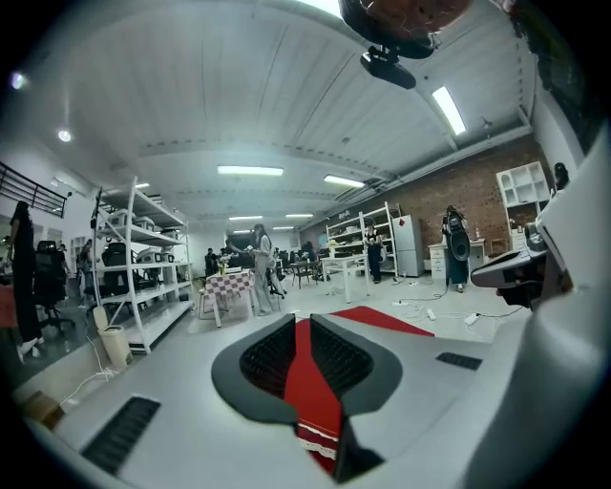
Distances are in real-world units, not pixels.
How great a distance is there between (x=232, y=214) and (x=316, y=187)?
321.7 cm

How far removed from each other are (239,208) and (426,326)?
5.639 metres

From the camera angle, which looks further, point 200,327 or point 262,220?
point 262,220

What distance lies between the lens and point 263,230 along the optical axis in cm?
242.0

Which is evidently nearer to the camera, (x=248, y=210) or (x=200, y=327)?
(x=200, y=327)

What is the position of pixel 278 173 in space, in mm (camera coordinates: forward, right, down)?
(2613, -496, -1346)

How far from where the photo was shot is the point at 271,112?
1572 mm

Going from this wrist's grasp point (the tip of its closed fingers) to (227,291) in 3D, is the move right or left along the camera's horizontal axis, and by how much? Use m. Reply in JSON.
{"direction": "left", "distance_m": 1.098}

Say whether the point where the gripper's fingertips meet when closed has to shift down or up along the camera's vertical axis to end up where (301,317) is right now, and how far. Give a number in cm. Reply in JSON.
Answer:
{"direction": "down", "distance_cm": 107.2}

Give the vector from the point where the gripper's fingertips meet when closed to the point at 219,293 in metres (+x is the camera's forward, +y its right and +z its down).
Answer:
(1.714, -1.223, 0.684)

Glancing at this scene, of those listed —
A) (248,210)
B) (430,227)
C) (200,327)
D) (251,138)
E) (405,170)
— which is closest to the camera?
(200,327)

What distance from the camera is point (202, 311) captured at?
2.377 meters

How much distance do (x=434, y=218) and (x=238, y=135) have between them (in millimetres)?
4550

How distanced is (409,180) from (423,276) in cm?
251.7

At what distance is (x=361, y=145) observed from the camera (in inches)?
97.37

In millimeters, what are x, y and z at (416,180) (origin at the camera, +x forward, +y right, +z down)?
(3091, 3021, -1648)

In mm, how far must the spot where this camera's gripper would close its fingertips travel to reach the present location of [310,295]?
3157

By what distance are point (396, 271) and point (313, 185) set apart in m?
3.374

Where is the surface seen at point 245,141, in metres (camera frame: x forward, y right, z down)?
(2.047, -0.982, -1.708)

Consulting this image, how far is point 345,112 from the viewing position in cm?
167.0

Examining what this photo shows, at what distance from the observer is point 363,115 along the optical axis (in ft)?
5.618

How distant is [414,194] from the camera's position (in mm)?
3203

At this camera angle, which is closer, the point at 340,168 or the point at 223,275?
the point at 223,275

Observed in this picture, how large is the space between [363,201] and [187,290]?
5931mm

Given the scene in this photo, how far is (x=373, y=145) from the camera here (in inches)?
97.07

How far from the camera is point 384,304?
1.986 meters

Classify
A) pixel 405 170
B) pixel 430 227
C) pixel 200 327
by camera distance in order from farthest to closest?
pixel 405 170
pixel 430 227
pixel 200 327
